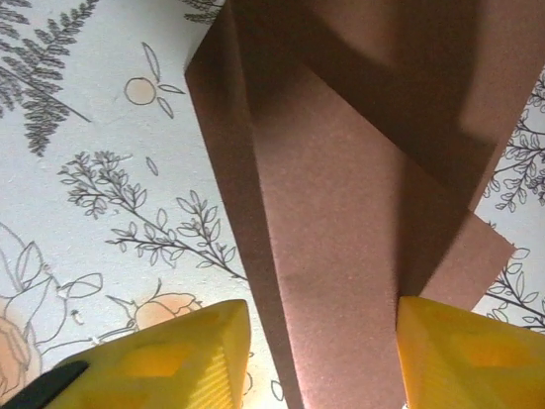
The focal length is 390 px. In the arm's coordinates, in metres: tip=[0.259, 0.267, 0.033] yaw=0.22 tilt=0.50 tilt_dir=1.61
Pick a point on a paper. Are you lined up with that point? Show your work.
Paper: pixel (336, 231)
Spot straight below the gripper: (319, 304)
Gap right in the image ≈ 0.004 m
Gap up in the image ≈ 0.020 m
Image right, in the arm's axes = (cos(yaw), sin(yaw)) = (cos(0.22), sin(0.22)) = (0.976, 0.218)
Image up, in the arm's axes = (-sin(yaw), cos(yaw)) = (-0.218, 0.976)
Move = gap right × image right + gap up × image up = 0.004 × (0.976, 0.218) + 0.020 × (-0.218, 0.976) = (0.000, 0.020) m
Target = tip + move = (0.259, 0.267) + (0.000, 0.020) = (0.259, 0.287) m
Length of the move = √(0.000² + 0.020²) = 0.02000 m
Lined up (within 0.02 m)? 0.02000 ≥ 0.02, so no
